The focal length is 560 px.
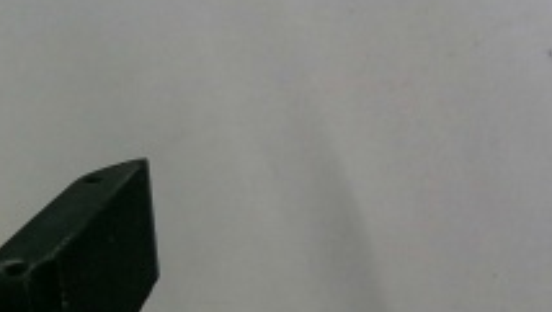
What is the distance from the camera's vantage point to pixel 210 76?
22.8cm

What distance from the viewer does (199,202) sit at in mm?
219

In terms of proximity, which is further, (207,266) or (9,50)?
(9,50)

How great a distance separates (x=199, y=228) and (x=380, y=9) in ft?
0.373

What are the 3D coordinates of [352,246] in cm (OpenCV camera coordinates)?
(2.9, 3.4, 21.0)

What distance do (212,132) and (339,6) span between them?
73 millimetres

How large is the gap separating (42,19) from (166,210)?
0.098 meters

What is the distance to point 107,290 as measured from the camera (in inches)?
3.26

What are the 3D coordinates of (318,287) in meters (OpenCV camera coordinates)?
(0.016, 0.049, 0.208)

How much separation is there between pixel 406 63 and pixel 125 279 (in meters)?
0.163

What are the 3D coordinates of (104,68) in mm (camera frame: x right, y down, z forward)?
(-69, -36, 233)

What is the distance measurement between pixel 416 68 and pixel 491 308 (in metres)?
0.096

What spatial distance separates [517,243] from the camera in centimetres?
20.5

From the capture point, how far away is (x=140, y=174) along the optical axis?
96 mm

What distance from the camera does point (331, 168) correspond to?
216 mm

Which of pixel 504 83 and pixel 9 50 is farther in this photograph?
pixel 9 50

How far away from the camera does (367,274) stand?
0.207 m

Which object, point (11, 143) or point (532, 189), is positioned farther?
point (11, 143)

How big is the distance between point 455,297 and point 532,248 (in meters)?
0.035

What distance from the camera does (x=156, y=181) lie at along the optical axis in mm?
222

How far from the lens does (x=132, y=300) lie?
0.091 meters
